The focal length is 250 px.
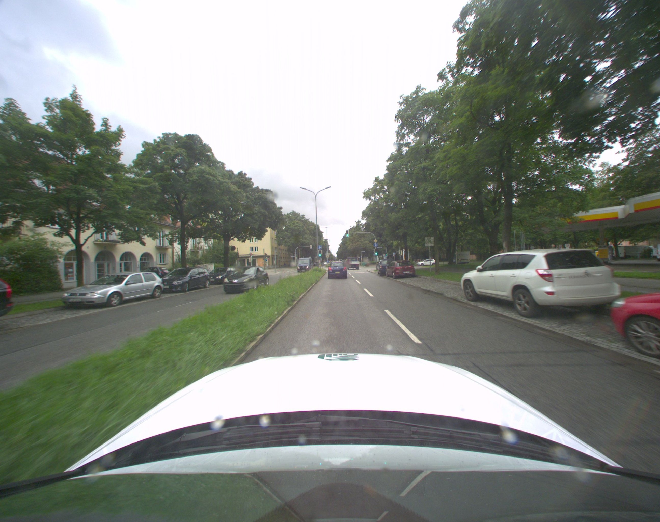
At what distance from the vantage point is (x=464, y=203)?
2469 centimetres

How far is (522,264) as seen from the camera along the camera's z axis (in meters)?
6.46

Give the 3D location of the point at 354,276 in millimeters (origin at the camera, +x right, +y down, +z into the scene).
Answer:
(2004, 1625, 24383)

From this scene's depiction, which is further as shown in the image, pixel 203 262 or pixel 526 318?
pixel 203 262

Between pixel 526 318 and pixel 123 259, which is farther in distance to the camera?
pixel 123 259

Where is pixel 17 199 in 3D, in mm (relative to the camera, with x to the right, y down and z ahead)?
(-12542, -2345, 9752)

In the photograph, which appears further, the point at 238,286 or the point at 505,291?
the point at 238,286

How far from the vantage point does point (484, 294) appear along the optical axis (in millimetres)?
8184

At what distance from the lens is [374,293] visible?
11530mm

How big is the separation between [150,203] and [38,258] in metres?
9.37

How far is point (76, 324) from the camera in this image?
7461 millimetres

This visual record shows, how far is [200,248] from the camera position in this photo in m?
40.8

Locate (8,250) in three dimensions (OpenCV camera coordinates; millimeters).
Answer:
(-19031, -529, 14404)

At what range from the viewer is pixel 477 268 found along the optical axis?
8.24 meters

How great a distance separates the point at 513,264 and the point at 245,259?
250 feet

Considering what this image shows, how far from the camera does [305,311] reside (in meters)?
7.53

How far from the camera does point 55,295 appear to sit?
14.8 meters

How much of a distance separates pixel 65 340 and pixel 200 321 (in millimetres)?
3374

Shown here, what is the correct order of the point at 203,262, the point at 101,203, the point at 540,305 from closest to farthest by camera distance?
the point at 540,305 → the point at 101,203 → the point at 203,262

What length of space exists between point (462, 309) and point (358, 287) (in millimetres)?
7264

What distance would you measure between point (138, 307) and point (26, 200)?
20.5ft

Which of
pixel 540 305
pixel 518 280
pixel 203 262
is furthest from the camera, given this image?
pixel 203 262

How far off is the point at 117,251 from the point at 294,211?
54311mm
